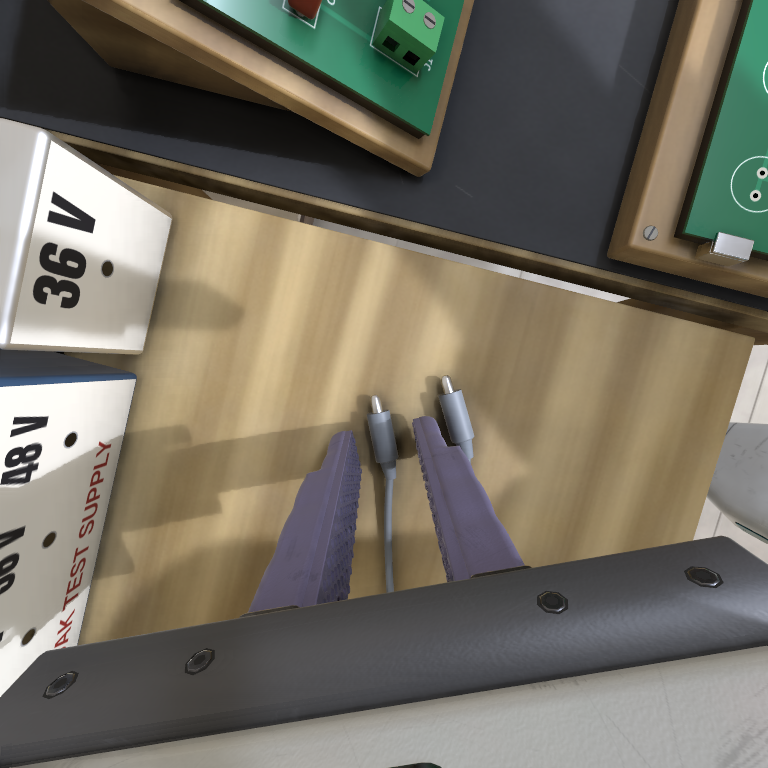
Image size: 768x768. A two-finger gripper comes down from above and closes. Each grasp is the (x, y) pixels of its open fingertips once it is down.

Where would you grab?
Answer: [[363, 497], [416, 492]]

